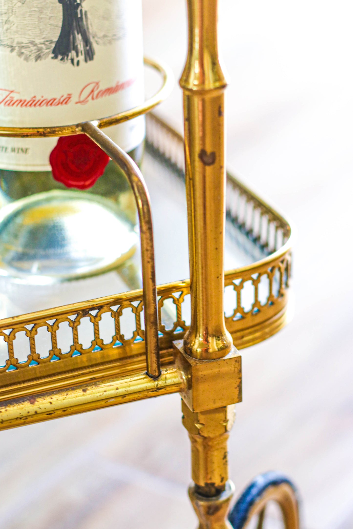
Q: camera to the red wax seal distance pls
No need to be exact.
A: ~517 millimetres.
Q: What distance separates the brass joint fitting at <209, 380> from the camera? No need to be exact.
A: ~453 millimetres.
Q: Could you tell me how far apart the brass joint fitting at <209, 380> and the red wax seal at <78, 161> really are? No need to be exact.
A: ~140 millimetres.
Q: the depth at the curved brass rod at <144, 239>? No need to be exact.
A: ~436 millimetres.
